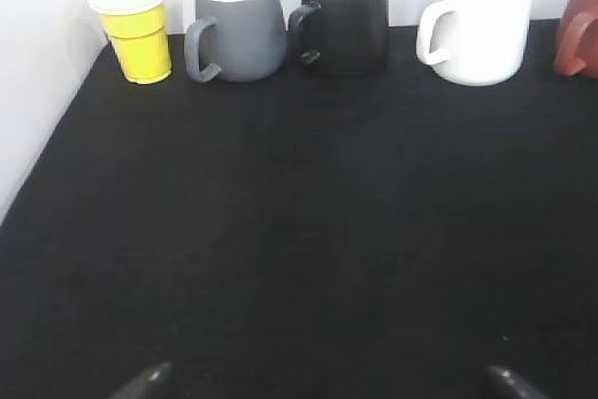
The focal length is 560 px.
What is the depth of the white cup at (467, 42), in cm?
49.7
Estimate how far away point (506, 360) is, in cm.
31.7
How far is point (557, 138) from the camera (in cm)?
45.8
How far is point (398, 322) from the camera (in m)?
0.339
